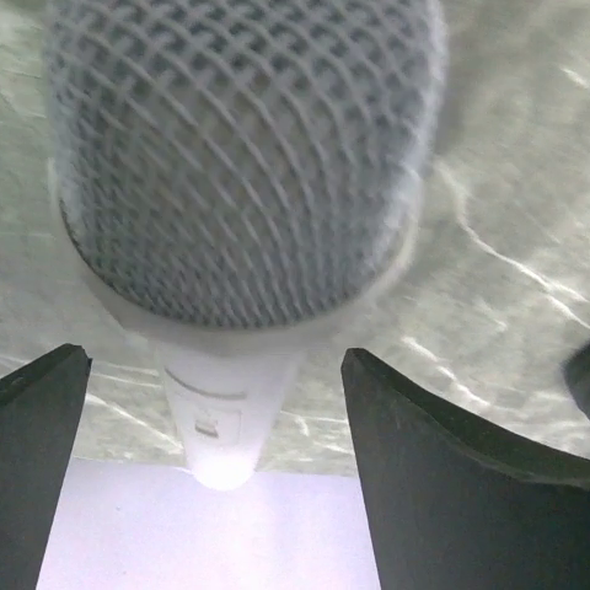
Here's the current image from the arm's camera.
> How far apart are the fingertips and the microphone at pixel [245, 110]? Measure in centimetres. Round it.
~9 centimetres
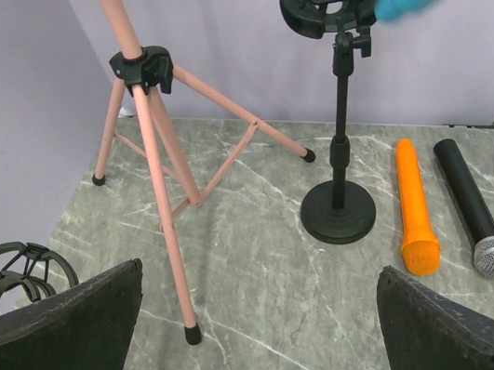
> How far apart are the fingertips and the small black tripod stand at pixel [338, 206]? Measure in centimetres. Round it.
~44 centimetres
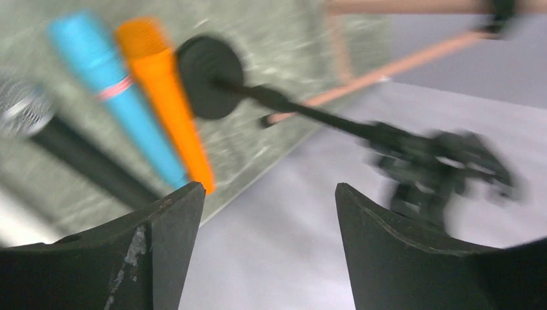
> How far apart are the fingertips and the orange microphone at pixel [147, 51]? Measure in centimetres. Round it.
~21 centimetres
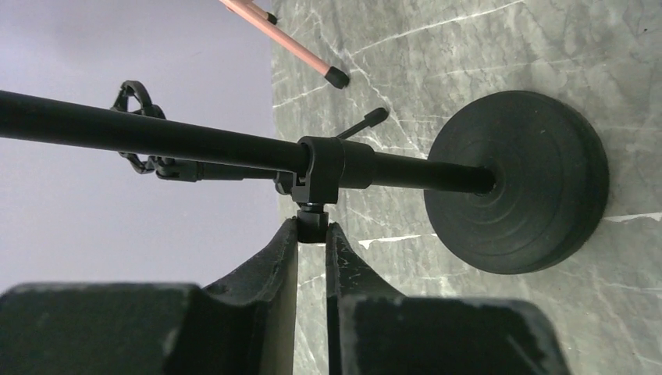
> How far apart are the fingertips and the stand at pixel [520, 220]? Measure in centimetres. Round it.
~12 centimetres
